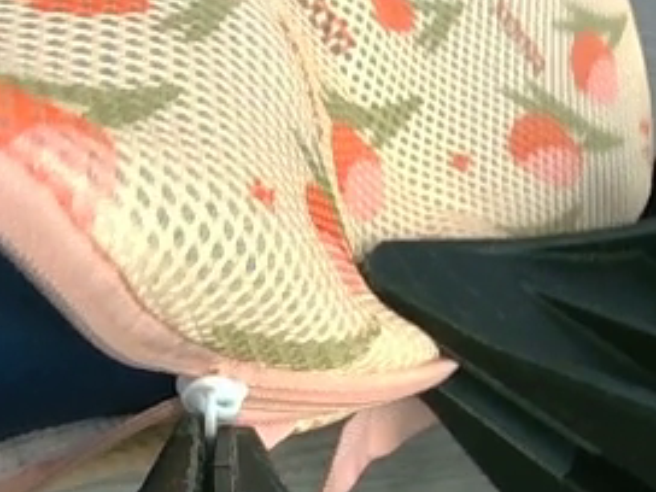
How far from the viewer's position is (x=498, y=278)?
7.93 inches

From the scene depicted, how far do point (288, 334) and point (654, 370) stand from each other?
0.095 m

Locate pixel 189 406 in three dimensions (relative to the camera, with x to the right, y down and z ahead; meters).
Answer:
(-0.020, 0.023, 0.136)

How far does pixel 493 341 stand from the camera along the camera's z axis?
7.45 inches

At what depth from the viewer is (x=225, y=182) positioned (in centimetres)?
13.6

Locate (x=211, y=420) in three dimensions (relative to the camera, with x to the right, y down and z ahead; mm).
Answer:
(-17, 25, 136)

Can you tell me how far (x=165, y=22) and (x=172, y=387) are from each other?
54mm

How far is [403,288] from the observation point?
0.188 metres

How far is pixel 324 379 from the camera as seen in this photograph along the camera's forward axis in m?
0.156

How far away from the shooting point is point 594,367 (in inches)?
7.73

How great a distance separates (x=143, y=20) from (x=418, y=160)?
8.9cm

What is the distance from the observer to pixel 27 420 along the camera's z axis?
0.445 ft

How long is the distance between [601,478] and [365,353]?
71 mm

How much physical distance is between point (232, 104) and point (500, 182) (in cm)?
10.3

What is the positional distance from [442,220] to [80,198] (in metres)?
0.113

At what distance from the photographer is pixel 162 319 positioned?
125mm

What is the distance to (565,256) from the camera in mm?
215

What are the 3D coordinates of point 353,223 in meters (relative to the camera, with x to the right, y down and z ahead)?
(0.005, -0.004, 0.194)
